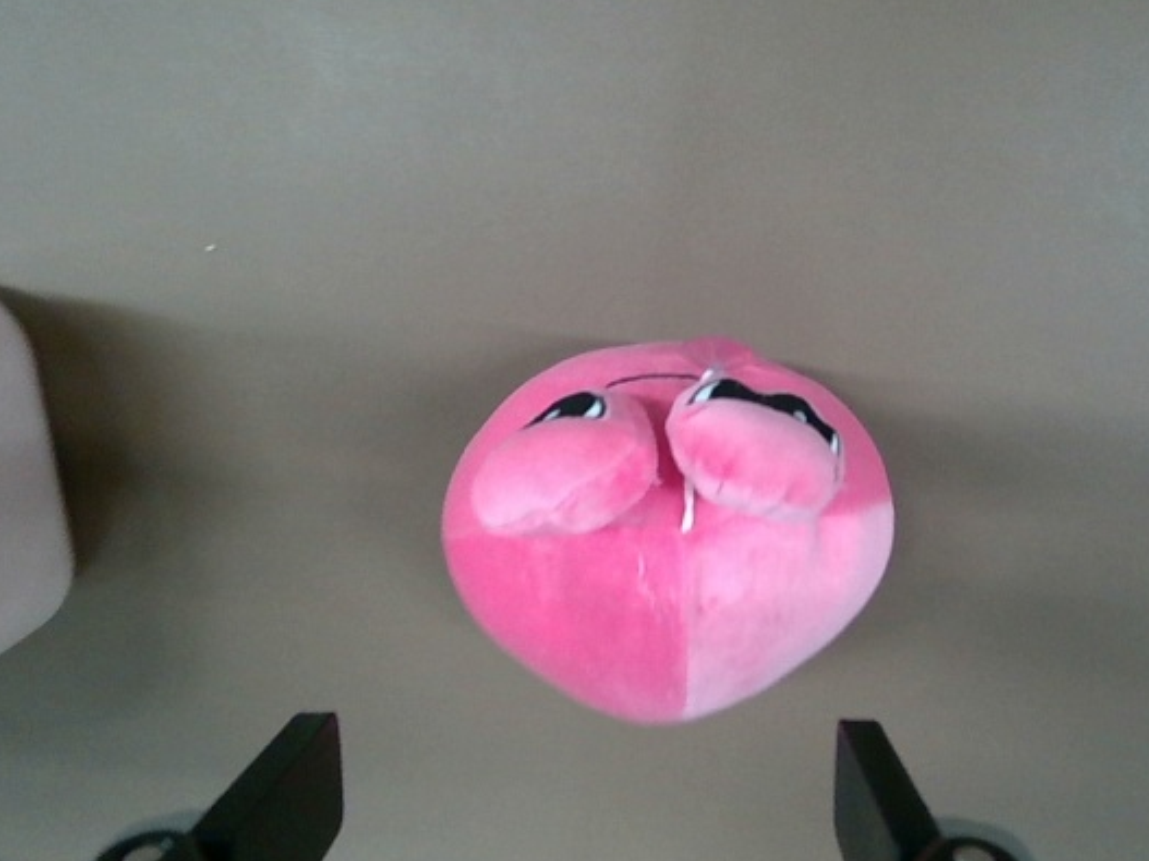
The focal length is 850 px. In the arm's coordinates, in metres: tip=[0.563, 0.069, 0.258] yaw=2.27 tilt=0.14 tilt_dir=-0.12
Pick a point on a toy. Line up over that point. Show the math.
Toy: at (670, 541)
Going straight down, the gripper lands at: (653, 536)
Offset right in the image ≈ 0.006 m
Offset up in the image ≈ -0.001 m
Image right, in the arm's axes = (cos(yaw), sin(yaw)) = (cos(2.27), sin(2.27)) = (-0.644, 0.765)
Image up, in the arm's axes = (-sin(yaw), cos(yaw)) = (-0.765, -0.644)
Move = offset right * image right + offset up * image up = 0.006 * (-0.644, 0.765) + (-0.001) * (-0.765, -0.644) = (-0.003, 0.005) m
New position = tip + move = (0.563, 0.069) + (-0.003, 0.005) = (0.560, 0.074) m
Length of the move = sqrt((-0.003)^2 + 0.005^2) = 0.006 m
Lined up to begin with (within 0.02 m)? 0.006 < 0.02, so yes
